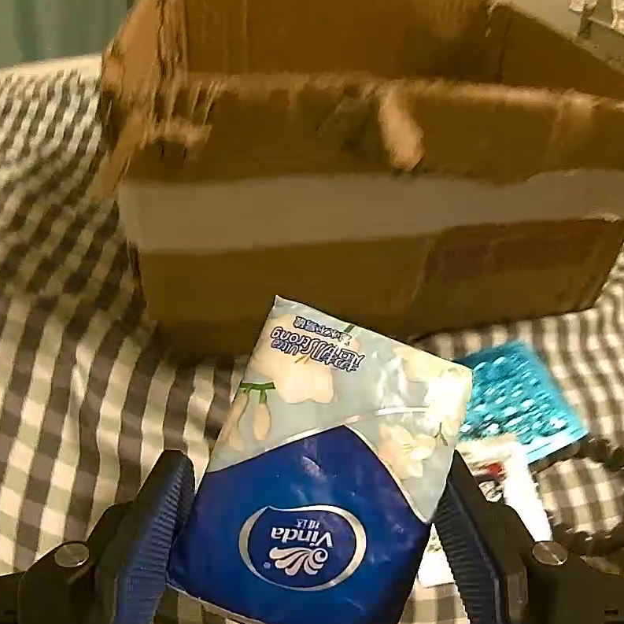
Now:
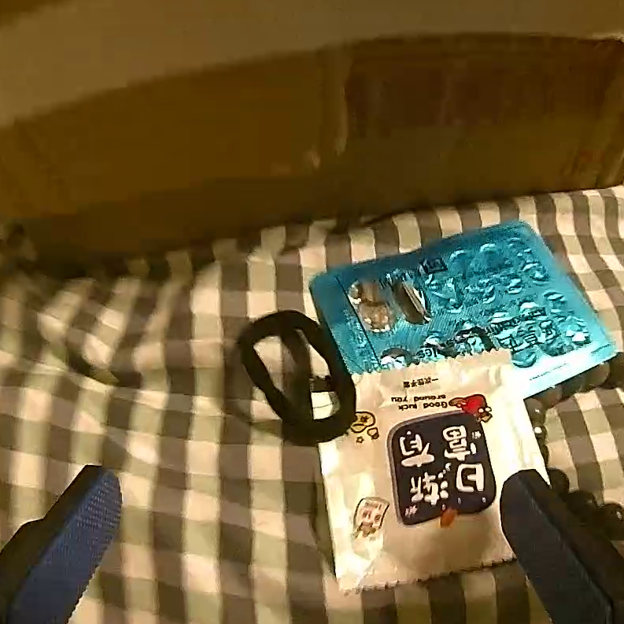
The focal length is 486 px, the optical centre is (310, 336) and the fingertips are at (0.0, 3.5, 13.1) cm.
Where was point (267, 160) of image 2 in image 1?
[369, 301]
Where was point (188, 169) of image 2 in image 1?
[311, 299]
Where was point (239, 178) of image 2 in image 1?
[343, 308]
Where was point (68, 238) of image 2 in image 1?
[199, 337]
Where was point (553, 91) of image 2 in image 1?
[556, 252]
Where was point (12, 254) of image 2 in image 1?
[146, 339]
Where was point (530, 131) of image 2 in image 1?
[535, 277]
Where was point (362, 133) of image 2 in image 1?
[427, 283]
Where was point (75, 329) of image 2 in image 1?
[215, 408]
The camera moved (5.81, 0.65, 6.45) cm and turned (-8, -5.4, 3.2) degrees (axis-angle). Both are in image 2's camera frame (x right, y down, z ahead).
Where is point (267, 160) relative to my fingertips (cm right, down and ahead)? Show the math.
Same point in image 1: (369, 301)
Lens distortion: small
With the camera's turn undone = (369, 301) rotated by (8, 5.4, -3.2) degrees = (414, 226)
Shift in x = 414 − 267 = 147 px
Pixels from centre = 414 − 310 = 104 px
Depth = (focal length × move right − pixels from centre × move ahead) ÷ shift = (486 × 5.81 − 104 × 6.45) ÷ 147 = (2823.66 − 670.8) ÷ 147 = 2152.86 ÷ 147 = 14.6 cm
Right of the camera ≈ -1.3 cm
Down from the camera ≈ -5.5 cm
From the fingertips = (right, down, depth) − fingertips = (-1.3, -5.5, 14.6) − (0.0, 3.5, 13.1) = (-1.3, -9.0, 1.5) cm
Would closing now pinch that exact spot? no
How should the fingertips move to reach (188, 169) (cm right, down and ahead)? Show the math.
Same point in image 1: (311, 299)
Lens distortion: noticeable, but triangulation still works here
With the camera's turn undone = (311, 299) rotated by (8, 5.4, -3.2) degrees = (353, 228)
Shift in x = 353 − 188 = 165 px
Pixels from centre = 353 − 310 = 43 px
Depth = (focal length × move right − pixels from centre × move ahead) ÷ shift = (486 × 5.81 − 43 × 6.45) ÷ 165 = (2823.66 − 277.35) ÷ 165 = 2546.31 ÷ 165 = 15.4 cm
Right of the camera ≈ -4.1 cm
Down from the camera ≈ -5.6 cm
From the fingertips = (right, down, depth) − fingertips = (-4.1, -5.6, 15.4) − (0.0, 3.5, 13.1) = (-4.1, -9.1, 2.3) cm
Would closing now pinch that exact spot? no
